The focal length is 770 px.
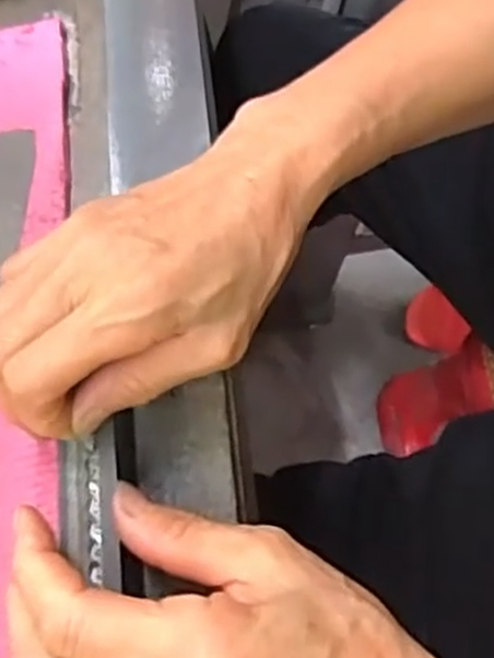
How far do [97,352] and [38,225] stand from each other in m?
0.126

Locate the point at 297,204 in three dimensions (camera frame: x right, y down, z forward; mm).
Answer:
(19, -46, 277)

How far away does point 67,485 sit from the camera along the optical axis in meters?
0.305

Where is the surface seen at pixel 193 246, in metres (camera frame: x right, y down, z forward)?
(-0.017, -0.029, 0.259)

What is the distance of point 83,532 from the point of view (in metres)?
0.299

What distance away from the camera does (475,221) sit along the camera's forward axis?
526mm

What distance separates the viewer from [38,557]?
26.3 cm

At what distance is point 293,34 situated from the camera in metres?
0.556

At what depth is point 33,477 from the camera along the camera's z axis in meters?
0.326

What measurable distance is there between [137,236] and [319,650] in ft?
0.457

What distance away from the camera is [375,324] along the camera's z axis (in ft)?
3.573

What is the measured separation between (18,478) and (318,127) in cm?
18.0

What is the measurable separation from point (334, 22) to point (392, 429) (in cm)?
57.1

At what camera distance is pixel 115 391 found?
0.285 metres

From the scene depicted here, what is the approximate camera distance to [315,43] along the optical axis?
1.817ft

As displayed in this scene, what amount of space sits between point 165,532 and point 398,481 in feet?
0.914

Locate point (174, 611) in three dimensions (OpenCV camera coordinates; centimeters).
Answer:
(-2.0, 8.0, 25.2)

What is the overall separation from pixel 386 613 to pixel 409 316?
30.68 inches
